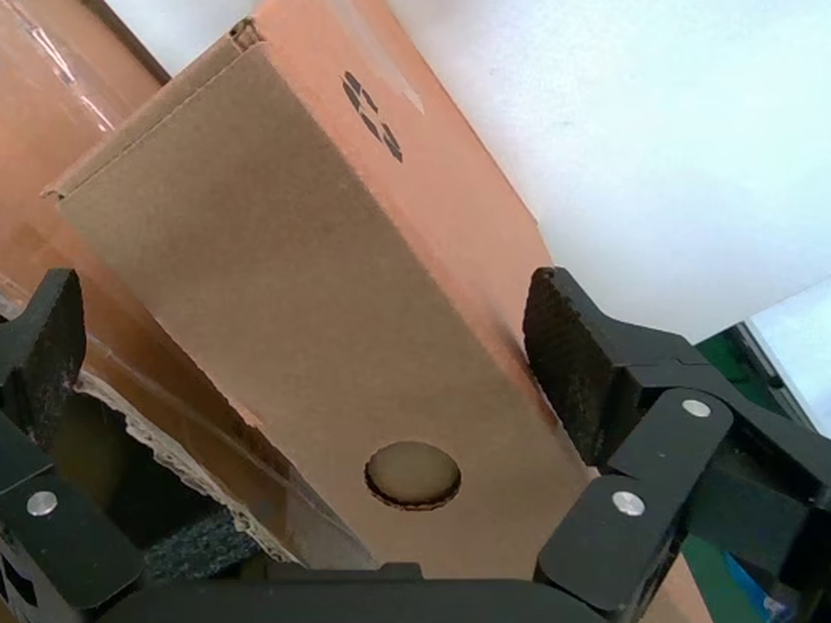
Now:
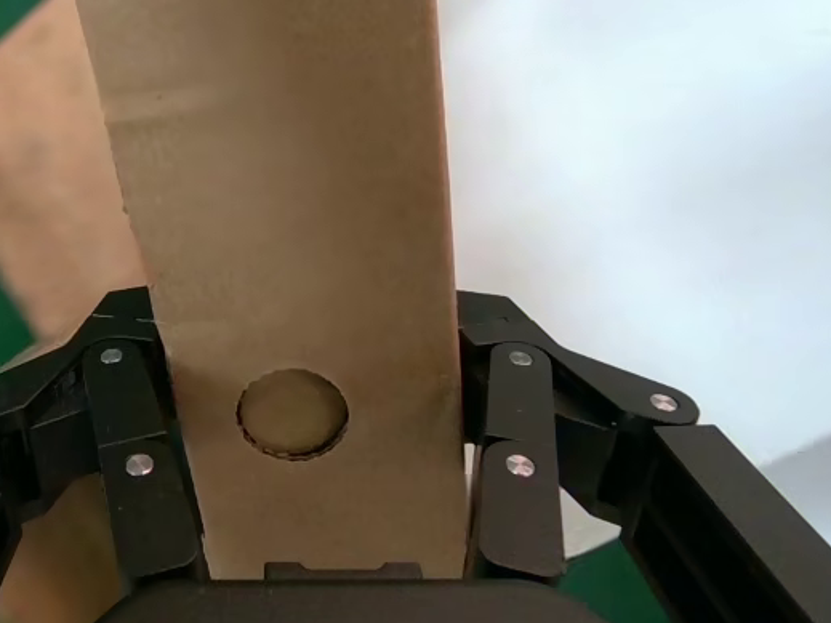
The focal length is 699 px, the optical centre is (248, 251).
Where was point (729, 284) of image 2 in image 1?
[793, 15]
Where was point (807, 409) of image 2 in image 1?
out of view
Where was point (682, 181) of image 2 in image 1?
out of view
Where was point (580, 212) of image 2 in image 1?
out of view
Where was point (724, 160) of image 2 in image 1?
out of view
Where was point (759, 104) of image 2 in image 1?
out of view
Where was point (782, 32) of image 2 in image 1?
out of view
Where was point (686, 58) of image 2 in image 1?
out of view
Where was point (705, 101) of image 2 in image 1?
out of view
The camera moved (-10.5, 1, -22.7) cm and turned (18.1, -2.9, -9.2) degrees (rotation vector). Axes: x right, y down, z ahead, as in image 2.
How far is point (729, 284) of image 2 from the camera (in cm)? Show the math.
Same point in image 1: (793, 15)
Lens distortion: small
Without the rotation = (793, 15) rotated by (-18.1, 2.9, 9.2) degrees = (845, 330)
Disparity in x = 845 - 729 = 116 px
Pixels from centre = 845 - 248 = 597 px
Depth = (focal length · move right - pixels from centre · move ahead) / disparity = (699 · (-10.5) - 597 · (-22.7)) / 116 = (-7339.5 - (-13551.9)) / 116 = 6212.4 / 116 = 53.6 cm
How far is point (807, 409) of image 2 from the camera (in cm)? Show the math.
Same point in image 1: out of view, so can't triangulate
Estimated depth ≈ 55.0 cm
